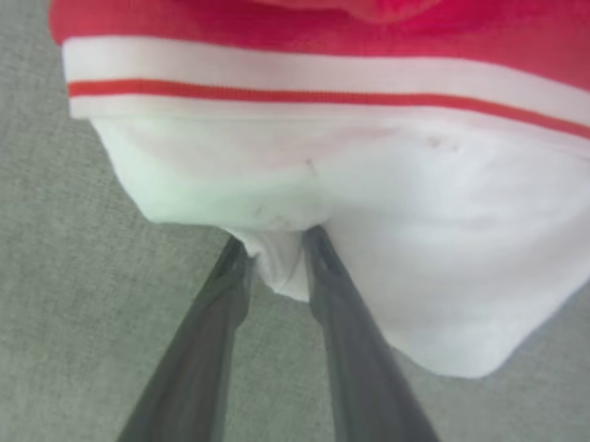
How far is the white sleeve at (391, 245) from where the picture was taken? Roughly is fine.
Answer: roughly 0.09 meters
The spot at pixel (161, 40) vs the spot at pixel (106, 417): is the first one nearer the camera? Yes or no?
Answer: yes
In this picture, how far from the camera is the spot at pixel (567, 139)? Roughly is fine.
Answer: roughly 0.09 meters
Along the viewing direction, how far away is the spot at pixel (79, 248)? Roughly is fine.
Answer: roughly 0.09 meters
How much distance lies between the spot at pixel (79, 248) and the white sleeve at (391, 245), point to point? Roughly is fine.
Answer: roughly 0.09 meters
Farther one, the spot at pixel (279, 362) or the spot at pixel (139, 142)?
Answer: the spot at pixel (279, 362)
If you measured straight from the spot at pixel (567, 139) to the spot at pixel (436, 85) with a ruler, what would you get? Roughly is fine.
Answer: roughly 0.05 meters
